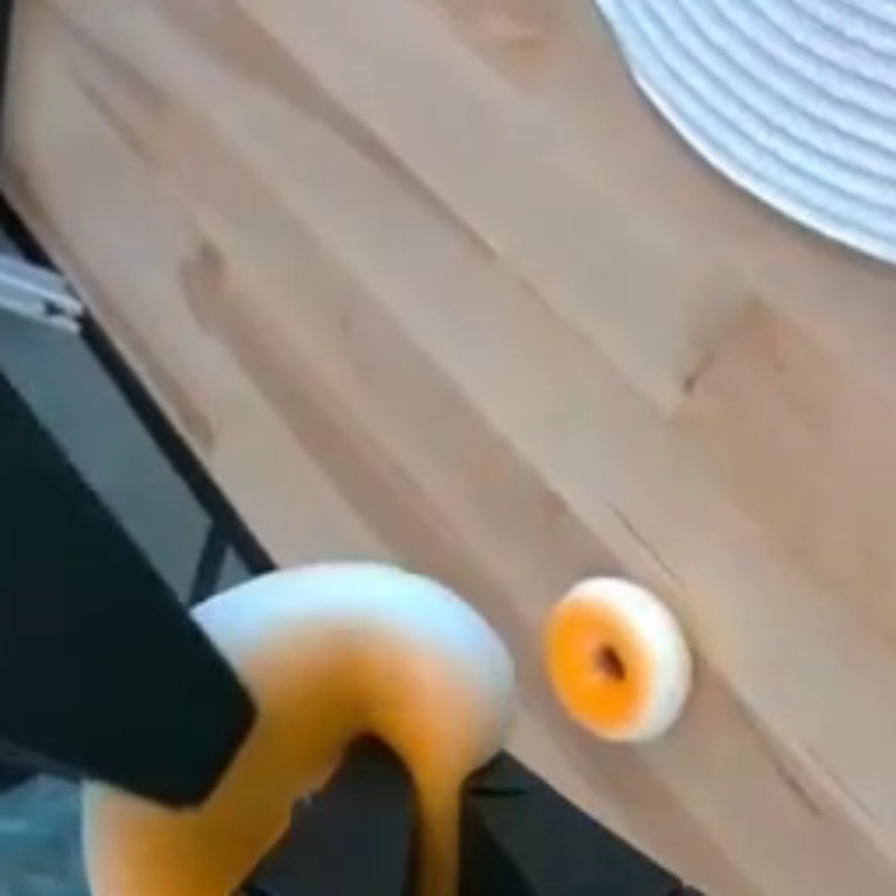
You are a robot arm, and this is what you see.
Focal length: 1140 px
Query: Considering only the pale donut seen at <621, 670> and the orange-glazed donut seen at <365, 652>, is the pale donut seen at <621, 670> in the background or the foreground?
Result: the background
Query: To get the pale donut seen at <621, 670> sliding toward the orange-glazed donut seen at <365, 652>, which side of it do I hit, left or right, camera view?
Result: right
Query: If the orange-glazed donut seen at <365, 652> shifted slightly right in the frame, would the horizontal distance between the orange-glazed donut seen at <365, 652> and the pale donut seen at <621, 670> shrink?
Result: yes
